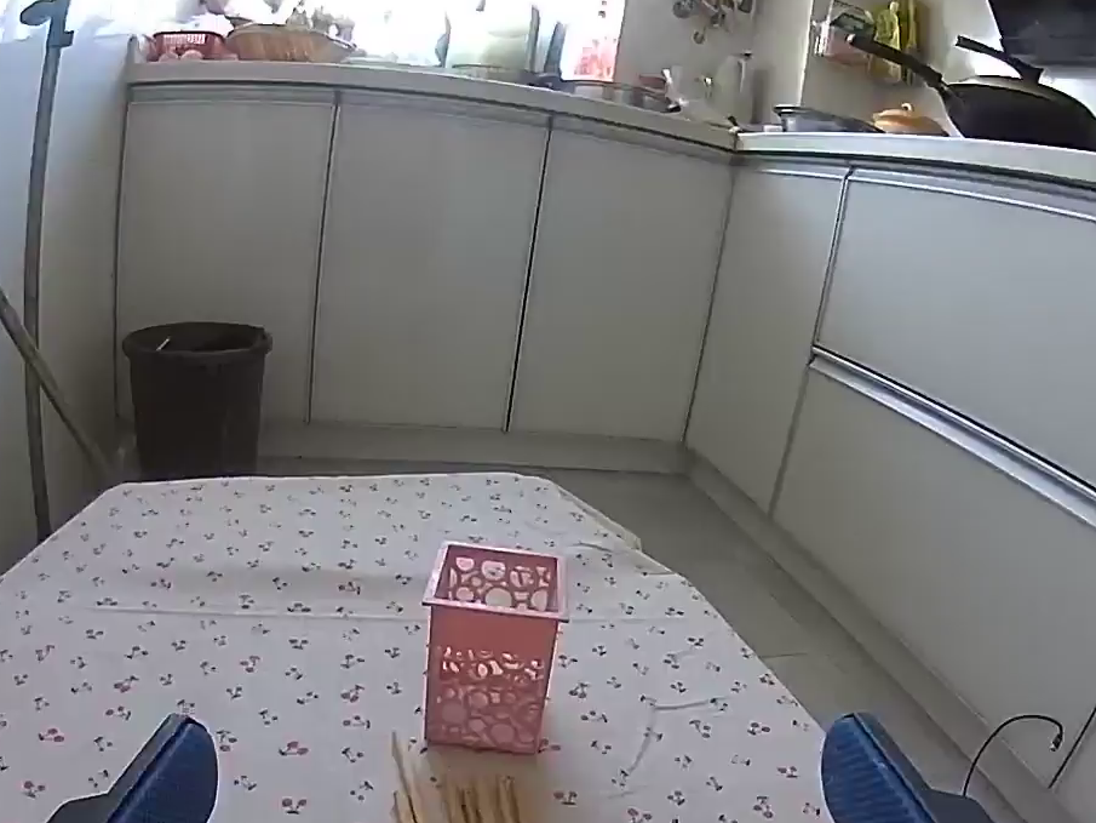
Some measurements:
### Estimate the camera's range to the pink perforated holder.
0.400 m

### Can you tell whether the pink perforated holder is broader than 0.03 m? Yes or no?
Yes

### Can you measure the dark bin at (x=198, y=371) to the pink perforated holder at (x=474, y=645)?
0.858 m

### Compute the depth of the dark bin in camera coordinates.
1.055 m

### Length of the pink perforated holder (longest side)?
0.121 m

